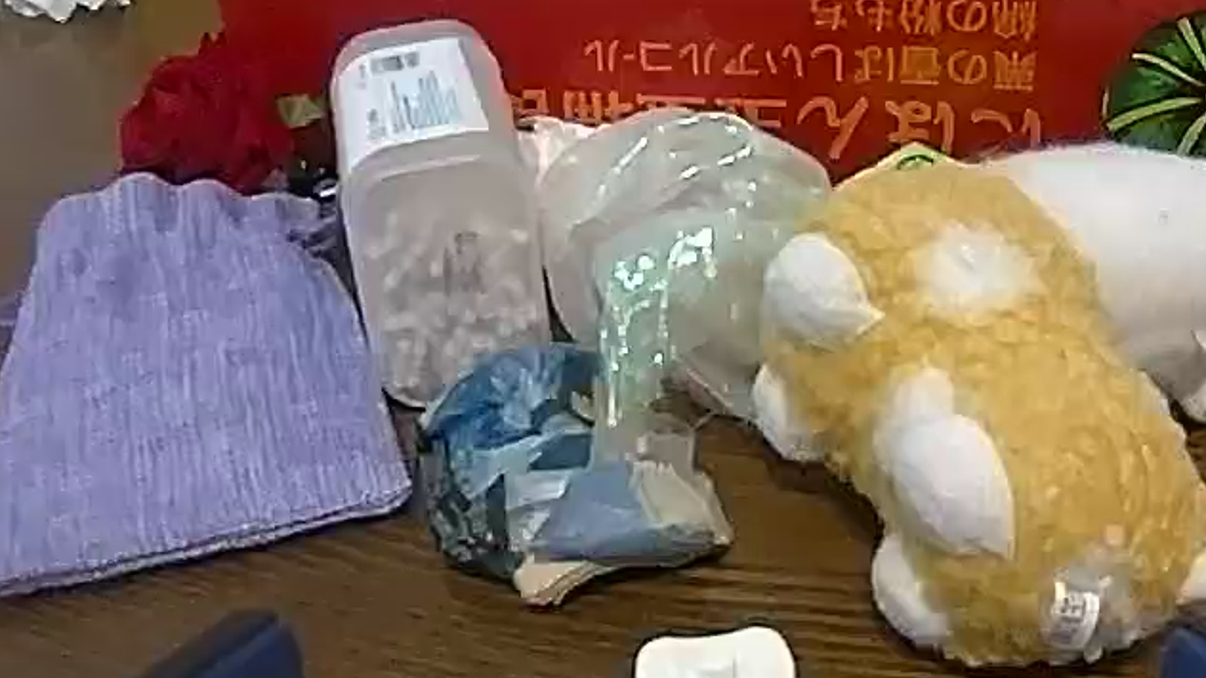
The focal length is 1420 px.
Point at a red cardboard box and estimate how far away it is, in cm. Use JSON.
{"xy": [792, 65], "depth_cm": 37.7}
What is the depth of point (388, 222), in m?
0.298
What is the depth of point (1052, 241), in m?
0.259
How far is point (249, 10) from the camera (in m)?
0.401
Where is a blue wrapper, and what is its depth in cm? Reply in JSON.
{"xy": [563, 476], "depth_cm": 26.5}
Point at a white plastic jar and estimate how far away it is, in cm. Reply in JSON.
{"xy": [439, 237], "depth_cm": 30.1}
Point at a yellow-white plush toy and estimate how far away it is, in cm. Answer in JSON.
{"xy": [1002, 409], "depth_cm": 22.5}
